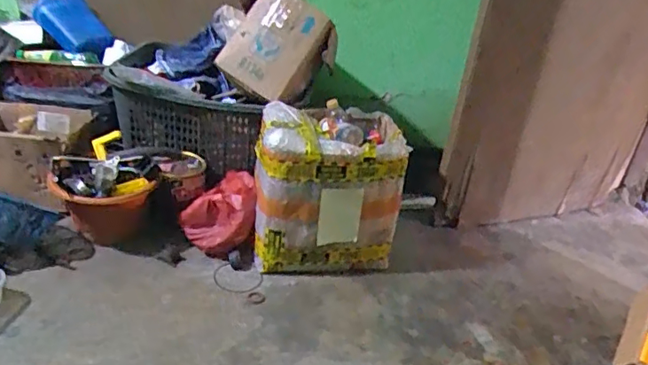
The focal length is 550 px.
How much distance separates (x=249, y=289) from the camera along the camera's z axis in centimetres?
124.7

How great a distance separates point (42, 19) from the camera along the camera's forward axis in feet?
4.629

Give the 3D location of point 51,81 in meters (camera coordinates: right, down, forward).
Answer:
(-0.713, -0.266, 1.433)

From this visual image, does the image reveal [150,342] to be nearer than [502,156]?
Yes

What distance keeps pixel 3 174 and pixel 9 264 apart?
22.9 centimetres

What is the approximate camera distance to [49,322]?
3.534 feet

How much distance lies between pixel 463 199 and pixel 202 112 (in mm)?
760

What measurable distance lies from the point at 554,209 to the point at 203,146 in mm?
1063

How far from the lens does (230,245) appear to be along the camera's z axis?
126.3 centimetres

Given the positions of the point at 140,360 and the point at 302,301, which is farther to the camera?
the point at 302,301

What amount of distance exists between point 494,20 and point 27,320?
1.226 metres

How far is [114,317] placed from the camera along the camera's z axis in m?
1.090

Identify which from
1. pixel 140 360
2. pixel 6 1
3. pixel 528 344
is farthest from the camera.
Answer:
pixel 6 1

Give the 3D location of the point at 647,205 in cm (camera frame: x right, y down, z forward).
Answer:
(107.5, 7.5, 181.7)

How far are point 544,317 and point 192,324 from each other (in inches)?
30.97

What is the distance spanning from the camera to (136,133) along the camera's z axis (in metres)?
1.390

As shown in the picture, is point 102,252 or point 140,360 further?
point 102,252

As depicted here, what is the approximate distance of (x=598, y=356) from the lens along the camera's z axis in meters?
1.156

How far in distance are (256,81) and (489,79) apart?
589 mm

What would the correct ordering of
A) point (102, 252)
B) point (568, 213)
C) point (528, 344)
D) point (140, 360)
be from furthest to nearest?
point (568, 213)
point (102, 252)
point (528, 344)
point (140, 360)

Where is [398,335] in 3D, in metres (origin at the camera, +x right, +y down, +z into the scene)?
(0.159, 0.327, 1.167)

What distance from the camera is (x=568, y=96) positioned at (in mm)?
1479

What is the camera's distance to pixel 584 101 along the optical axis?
150.3cm
